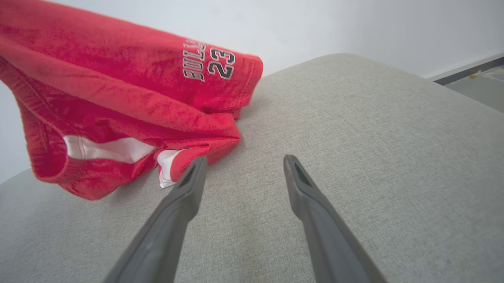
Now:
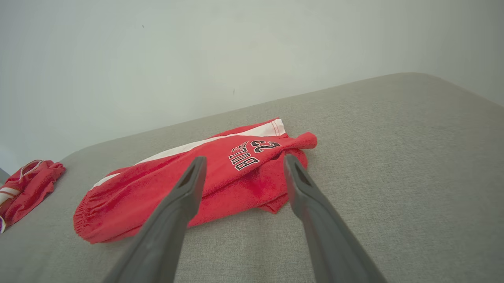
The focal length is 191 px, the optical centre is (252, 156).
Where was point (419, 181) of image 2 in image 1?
[330, 145]
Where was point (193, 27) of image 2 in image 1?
hidden
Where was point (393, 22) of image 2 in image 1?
[315, 9]
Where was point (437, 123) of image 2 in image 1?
[349, 92]
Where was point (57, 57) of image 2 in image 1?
out of view
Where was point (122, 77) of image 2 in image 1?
hidden
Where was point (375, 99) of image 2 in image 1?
[299, 80]
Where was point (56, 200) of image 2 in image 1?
out of view
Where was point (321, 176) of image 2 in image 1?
[247, 155]
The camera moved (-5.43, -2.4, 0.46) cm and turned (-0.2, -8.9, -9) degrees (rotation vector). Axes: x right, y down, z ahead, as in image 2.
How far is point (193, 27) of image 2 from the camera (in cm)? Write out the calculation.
Same point in image 1: hidden, so can't triangulate
Estimated depth ≈ 51.4 cm
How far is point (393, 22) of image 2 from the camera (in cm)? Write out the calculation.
Same point in image 1: (315, 9)
Lens distortion: too large to triangulate
Estimated depth ≈ 47.8 cm
